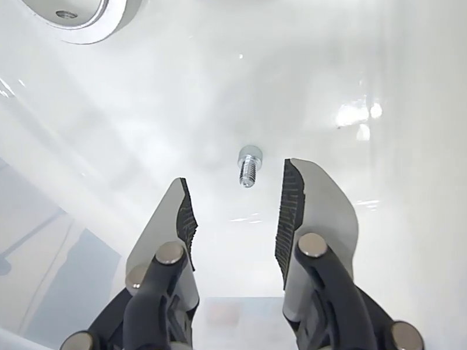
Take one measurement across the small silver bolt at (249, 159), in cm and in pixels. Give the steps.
Physical span ≈ 2.3 cm
Edge pixels: (247, 187), (251, 145)
Apparent span = √((251 − 247)² + (187 − 145)²) = 42 px
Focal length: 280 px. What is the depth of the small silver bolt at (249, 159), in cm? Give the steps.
Distance = focal length × physical span / apparent span = 280 × 2.3 / 42 = 15.3 cm
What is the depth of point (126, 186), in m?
0.18
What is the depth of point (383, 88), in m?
0.11
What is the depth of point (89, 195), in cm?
19.2
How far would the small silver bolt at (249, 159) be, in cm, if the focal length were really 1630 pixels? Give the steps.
Distance = focal length × physical span / apparent span = 1630 × 2.3 / 42 = 89.3 cm
